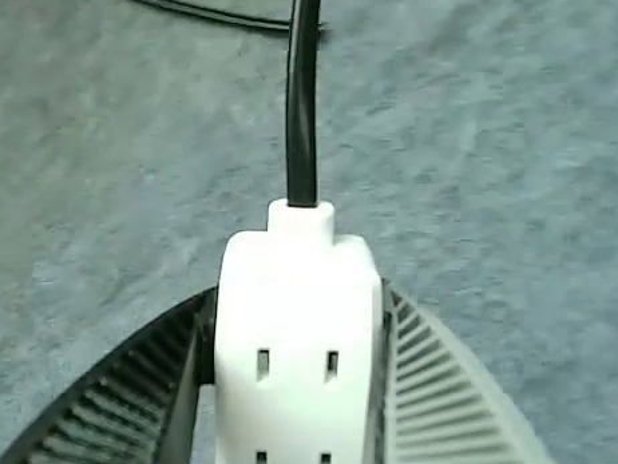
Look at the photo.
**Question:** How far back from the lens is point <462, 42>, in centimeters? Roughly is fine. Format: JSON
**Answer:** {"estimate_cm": 21}

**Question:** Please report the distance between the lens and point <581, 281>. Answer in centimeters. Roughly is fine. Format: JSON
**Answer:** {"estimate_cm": 24}

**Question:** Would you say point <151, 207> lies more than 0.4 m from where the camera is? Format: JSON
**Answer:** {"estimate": false}

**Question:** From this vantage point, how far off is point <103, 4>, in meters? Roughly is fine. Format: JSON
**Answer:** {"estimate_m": 0.22}

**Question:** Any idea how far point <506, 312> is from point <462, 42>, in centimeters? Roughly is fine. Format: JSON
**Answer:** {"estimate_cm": 10}

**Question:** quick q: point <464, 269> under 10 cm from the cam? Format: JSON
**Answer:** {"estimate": false}

